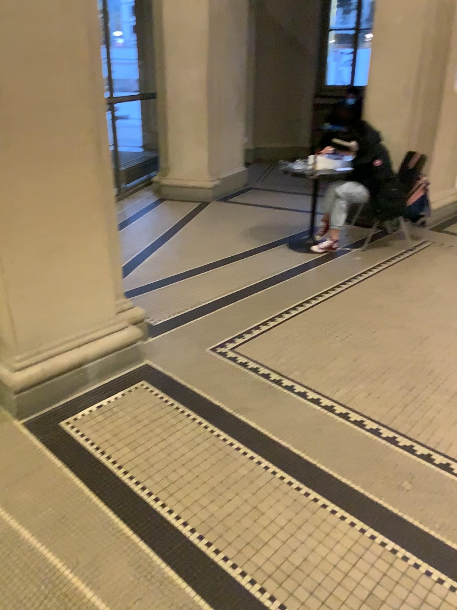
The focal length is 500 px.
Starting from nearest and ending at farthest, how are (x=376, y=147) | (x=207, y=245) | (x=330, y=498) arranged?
(x=330, y=498)
(x=376, y=147)
(x=207, y=245)

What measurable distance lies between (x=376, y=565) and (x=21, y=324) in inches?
68.1

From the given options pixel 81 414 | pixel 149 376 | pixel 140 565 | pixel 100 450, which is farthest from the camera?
pixel 149 376

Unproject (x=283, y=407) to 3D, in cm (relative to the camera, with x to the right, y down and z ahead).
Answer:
(27, 53, 243)

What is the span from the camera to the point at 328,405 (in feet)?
8.04

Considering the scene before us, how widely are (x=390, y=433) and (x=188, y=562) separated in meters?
1.08

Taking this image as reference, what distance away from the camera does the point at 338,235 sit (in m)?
4.70

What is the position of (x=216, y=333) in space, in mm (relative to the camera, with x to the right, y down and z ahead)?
(-67, 217, 3105)

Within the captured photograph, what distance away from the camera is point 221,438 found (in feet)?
7.27

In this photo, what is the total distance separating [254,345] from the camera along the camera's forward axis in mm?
2977

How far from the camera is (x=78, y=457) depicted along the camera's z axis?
210cm

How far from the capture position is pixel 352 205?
14.4ft

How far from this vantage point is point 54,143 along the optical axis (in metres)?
2.16

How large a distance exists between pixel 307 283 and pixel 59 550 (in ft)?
8.63

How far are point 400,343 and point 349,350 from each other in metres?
0.33

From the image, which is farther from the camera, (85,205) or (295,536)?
(85,205)

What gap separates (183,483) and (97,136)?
1570 millimetres

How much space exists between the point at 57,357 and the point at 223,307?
131 cm

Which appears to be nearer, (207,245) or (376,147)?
(376,147)

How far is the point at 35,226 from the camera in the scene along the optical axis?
2.21 metres

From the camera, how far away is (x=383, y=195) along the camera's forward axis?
437cm

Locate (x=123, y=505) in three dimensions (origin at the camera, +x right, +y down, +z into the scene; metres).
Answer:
(-0.38, 0.76, 1.87)

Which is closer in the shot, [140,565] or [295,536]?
[140,565]
